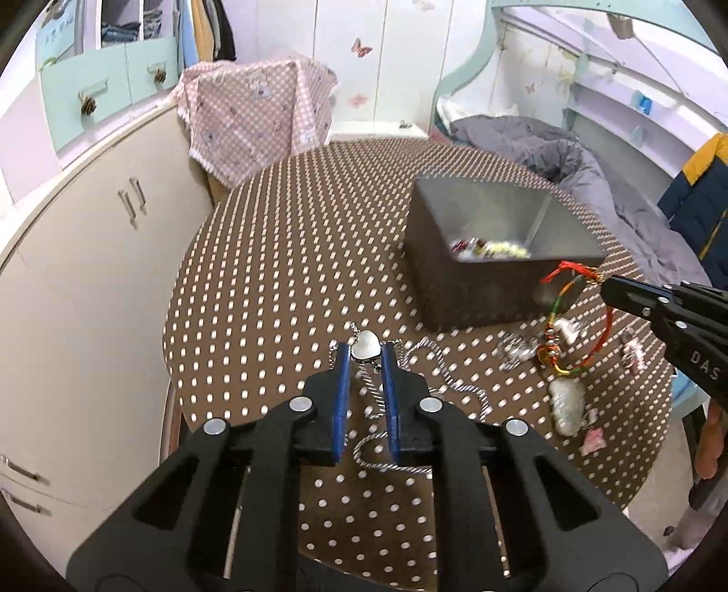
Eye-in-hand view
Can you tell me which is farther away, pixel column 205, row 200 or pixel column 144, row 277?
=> Pixel column 205, row 200
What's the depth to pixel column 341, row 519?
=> 0.102 m
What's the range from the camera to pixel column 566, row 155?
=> 0.884 m
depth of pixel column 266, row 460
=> 0.054 m
